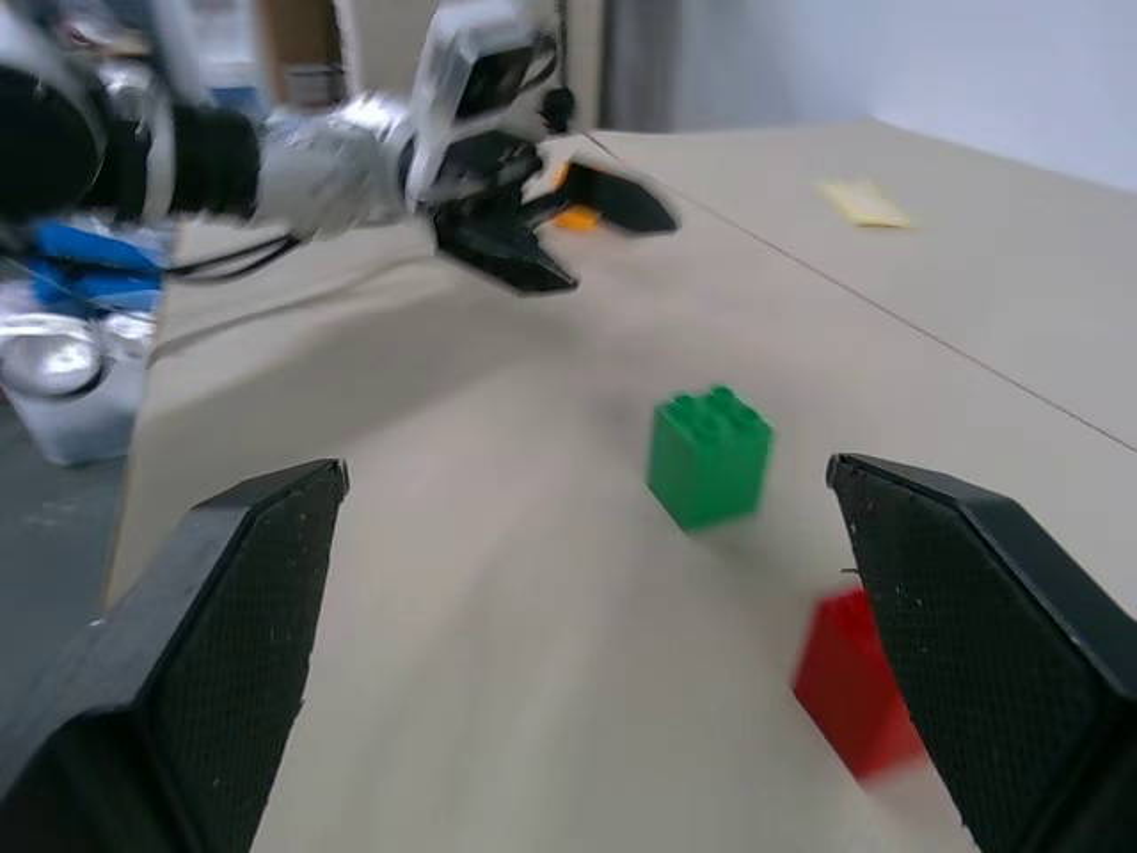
**Question:** Across, is the green cube bigger than 0.9 inches? Answer yes or no.
**Answer:** yes

**Question:** I want to know how far the green cube is from the camera.
**Answer:** 9.2 inches

